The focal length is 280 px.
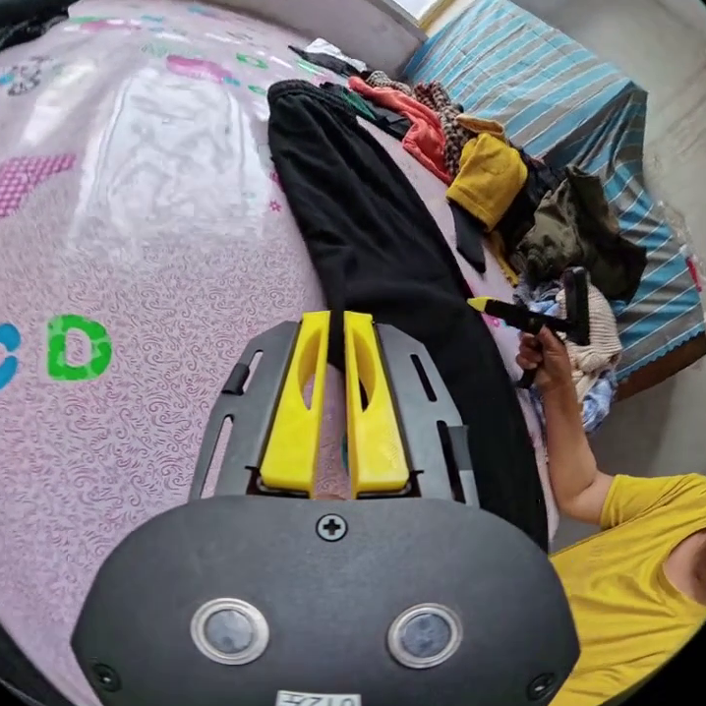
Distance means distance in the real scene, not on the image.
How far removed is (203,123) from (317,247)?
21.3 centimetres

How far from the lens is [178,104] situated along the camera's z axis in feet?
0.648

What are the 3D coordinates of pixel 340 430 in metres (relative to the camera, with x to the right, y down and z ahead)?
(-0.008, 0.055, 0.194)

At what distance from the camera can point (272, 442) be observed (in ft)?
0.234

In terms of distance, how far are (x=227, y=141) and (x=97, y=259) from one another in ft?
0.674

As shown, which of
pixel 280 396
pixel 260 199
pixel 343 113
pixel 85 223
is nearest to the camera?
pixel 280 396

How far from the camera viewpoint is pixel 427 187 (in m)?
0.519

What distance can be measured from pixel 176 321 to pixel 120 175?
144 mm

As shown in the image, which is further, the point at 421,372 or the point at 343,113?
the point at 343,113

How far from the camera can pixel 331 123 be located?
267 mm

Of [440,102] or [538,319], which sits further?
[440,102]

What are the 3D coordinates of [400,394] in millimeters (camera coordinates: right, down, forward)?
(15, 13, 87)

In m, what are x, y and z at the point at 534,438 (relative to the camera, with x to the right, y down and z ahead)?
(0.298, 0.145, 0.394)

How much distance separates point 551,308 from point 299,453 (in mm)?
636

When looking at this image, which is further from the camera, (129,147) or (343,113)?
(343,113)

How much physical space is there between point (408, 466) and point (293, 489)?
3.0 cm

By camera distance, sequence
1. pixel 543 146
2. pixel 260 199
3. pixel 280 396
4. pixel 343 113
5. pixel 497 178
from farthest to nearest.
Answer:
pixel 543 146, pixel 497 178, pixel 343 113, pixel 260 199, pixel 280 396

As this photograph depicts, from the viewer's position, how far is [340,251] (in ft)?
0.755

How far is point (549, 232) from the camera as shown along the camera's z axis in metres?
0.556

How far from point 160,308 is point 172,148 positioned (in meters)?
0.176

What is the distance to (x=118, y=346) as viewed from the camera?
0.119m

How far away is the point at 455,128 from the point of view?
1.791 ft

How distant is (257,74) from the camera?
33.1 centimetres
